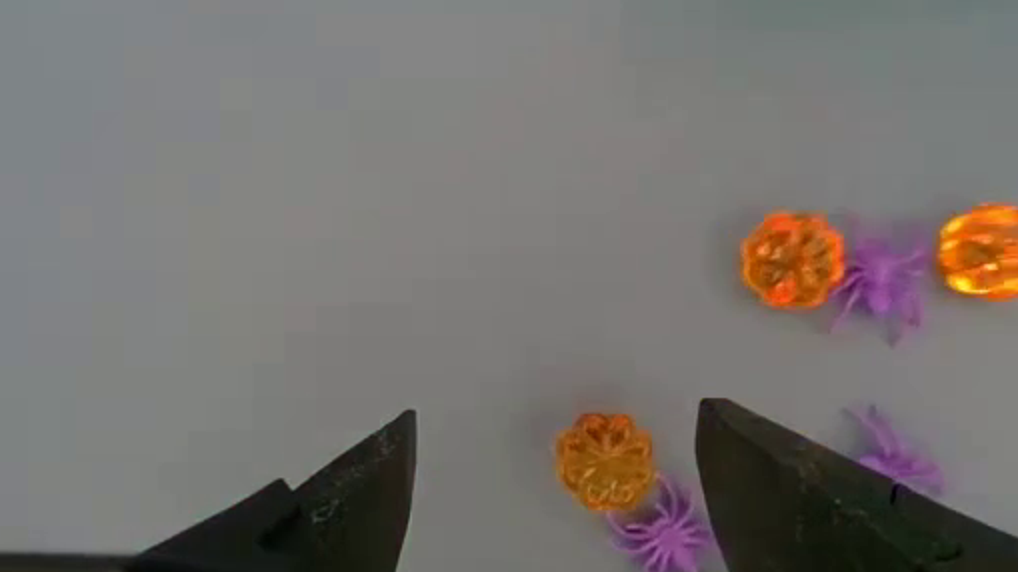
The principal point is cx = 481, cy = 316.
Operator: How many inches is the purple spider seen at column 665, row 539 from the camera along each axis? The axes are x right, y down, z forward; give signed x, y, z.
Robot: [1.7, 2.1, 6.1]
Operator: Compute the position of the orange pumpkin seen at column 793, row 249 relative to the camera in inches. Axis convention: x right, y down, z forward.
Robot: [2.9, -0.6, 6.0]
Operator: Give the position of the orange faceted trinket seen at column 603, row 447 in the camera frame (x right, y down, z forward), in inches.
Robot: [1.1, 1.2, 5.9]
